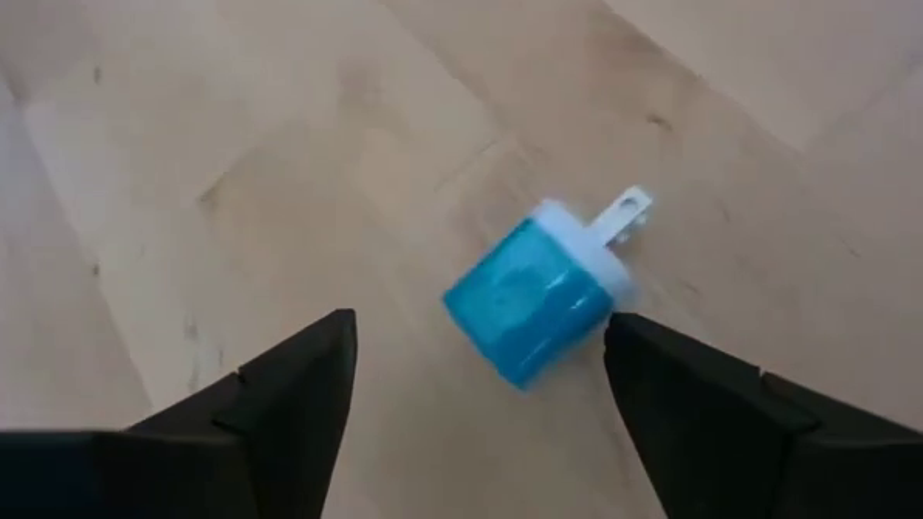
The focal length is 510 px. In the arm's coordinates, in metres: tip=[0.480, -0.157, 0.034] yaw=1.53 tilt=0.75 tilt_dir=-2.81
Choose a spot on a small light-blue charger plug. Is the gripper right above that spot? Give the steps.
Small light-blue charger plug: at (524, 305)
Where the gripper would land: (479, 330)
Gap right in the picture ≈ 0.012 m
Gap up in the picture ≈ 0.001 m
Picture right, in the arm's axes = (cos(yaw), sin(yaw)) = (cos(1.53), sin(1.53)) = (0.041, 0.999)
Picture up, in the arm's axes = (-sin(yaw), cos(yaw)) = (-0.999, 0.041)
Move = gap right × picture right + gap up × picture up = 0.012 × (0.041, 0.999) + 0.001 × (-0.999, 0.041) = (-0.001, 0.012) m
Target = tip + move = (0.480, -0.157) + (-0.001, 0.012) = (0.479, -0.145) m
Distance to move = √((-0.001)² + 0.012²) = 0.012 m
Lined up (within 0.02 m)? 0.012 < 0.02, so yes
